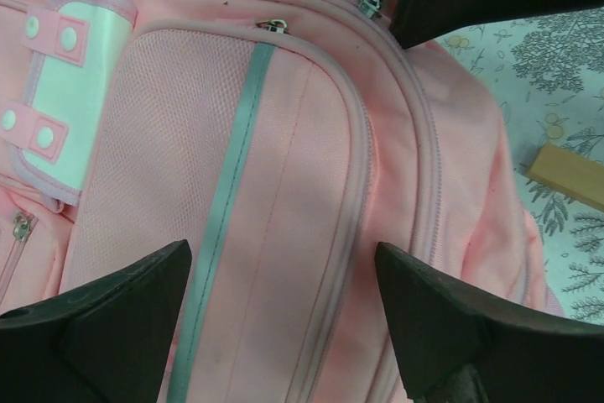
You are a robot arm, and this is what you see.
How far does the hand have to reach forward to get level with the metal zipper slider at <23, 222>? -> Around 5.2 cm
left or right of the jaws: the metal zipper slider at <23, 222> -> Left
